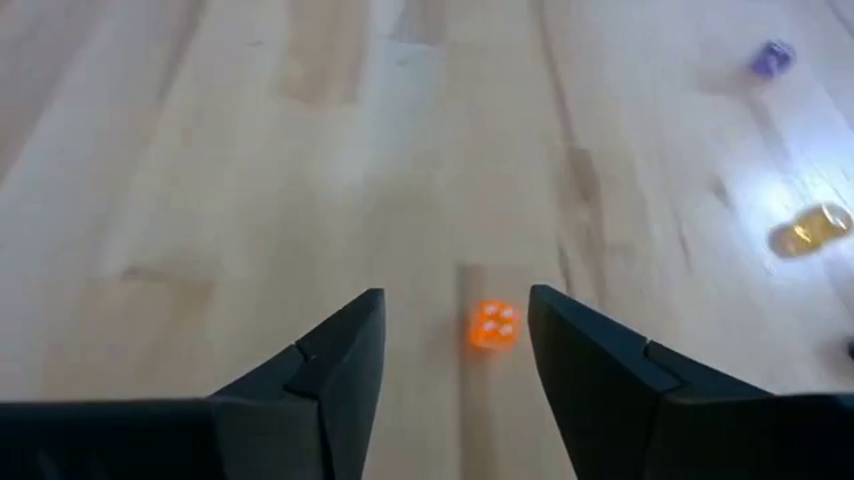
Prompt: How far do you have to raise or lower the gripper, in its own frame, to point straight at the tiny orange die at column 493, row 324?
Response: Down by 2.7 cm

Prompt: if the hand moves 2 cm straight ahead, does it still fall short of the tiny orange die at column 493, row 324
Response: Yes

